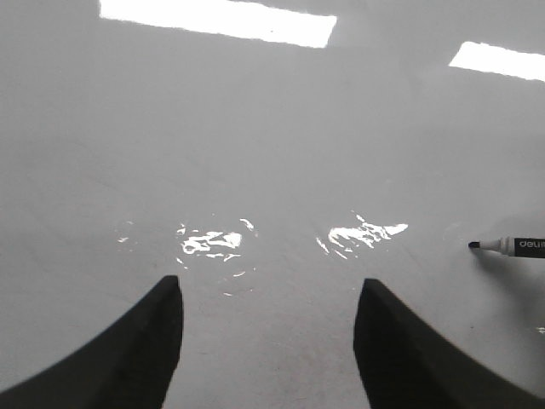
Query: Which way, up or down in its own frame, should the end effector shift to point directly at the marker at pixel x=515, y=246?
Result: Down.
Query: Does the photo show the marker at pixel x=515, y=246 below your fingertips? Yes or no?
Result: No.
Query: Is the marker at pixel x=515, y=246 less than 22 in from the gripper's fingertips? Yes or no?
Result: Yes.
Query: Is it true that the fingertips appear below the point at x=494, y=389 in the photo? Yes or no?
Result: No.
